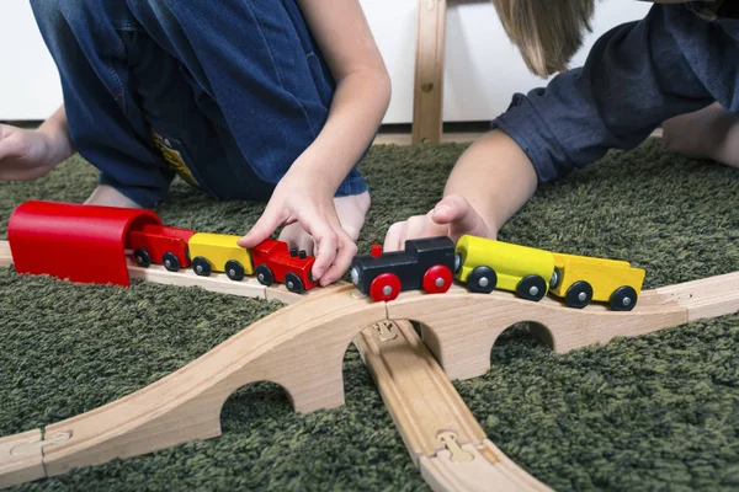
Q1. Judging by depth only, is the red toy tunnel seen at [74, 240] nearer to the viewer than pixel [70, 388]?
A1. No.

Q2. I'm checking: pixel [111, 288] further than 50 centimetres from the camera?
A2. Yes.

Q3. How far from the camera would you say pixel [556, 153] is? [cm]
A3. 98.3 centimetres.

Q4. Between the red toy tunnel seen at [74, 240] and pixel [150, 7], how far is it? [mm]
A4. 205 millimetres.

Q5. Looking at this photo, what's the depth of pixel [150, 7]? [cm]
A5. 81.4 centimetres.

